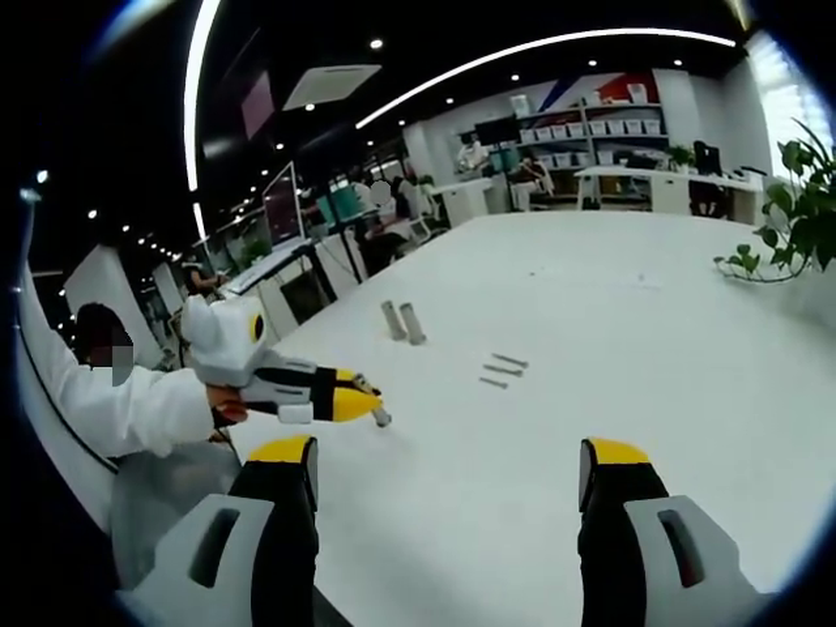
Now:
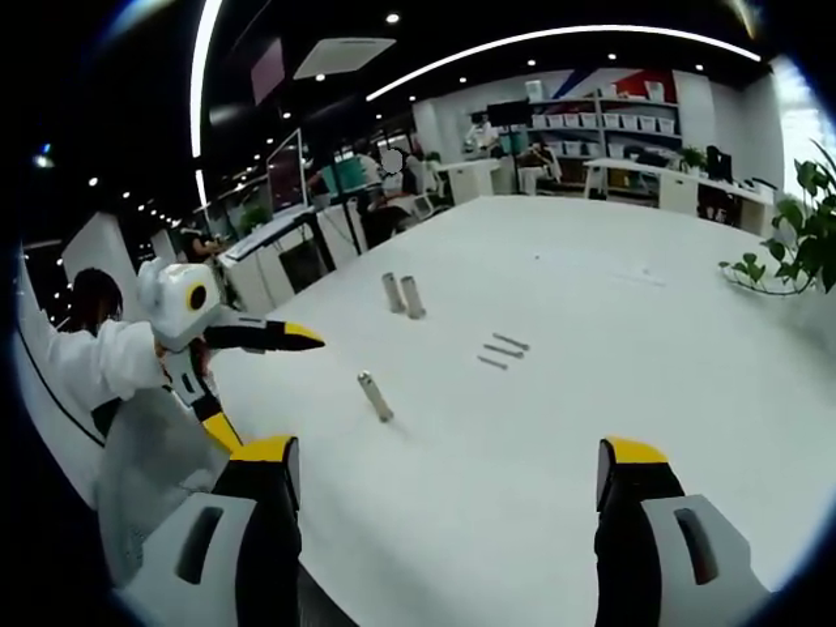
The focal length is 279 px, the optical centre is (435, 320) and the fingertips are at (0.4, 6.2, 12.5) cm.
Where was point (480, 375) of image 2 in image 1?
[482, 396]
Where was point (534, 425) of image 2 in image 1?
[535, 440]
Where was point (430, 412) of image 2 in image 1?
[435, 434]
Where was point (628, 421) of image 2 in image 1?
[625, 425]
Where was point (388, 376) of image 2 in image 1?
[394, 402]
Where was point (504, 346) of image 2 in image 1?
[504, 365]
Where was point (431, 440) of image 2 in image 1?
[438, 461]
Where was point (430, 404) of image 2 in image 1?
[435, 426]
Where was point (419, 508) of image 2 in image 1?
[429, 526]
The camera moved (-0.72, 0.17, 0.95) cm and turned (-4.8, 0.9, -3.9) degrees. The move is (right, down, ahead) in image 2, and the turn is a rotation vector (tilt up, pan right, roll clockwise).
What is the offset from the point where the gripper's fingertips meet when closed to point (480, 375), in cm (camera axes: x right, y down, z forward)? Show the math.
Match in image 1: (482, 396)
Lens distortion: small
Without the rotation = (482, 396) rotated by (4.8, -0.9, 3.9) degrees = (472, 374)
Parallax in x = 472 − 480 = -8 px, too small to triangulate
Depth by eye ≈ 30.2 cm
Right of the camera ≈ 5.0 cm
Down from the camera ≈ 6.1 cm
Offset = (right, down, depth) − fingertips = (5.0, 6.1, 30.2) − (0.4, 6.2, 12.5) = (4.6, -0.1, 17.7) cm
Between the fingers? no
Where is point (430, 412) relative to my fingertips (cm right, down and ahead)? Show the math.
Match in image 1: (435, 434)
Lens distortion: small
Without the rotation = (435, 434) rotated by (4.8, -0.9, 3.9) degrees = (424, 407)
Parallax in x = 424 − 430 = -6 px, too small to triangulate
Depth by eye ≈ 27.5 cm
Right of the camera ≈ -0.5 cm
Down from the camera ≈ 9.5 cm
Offset = (right, down, depth) − fingertips = (-0.5, 9.5, 27.5) − (0.4, 6.2, 12.5) = (-0.9, 3.3, 15.0) cm
Between the fingers? no
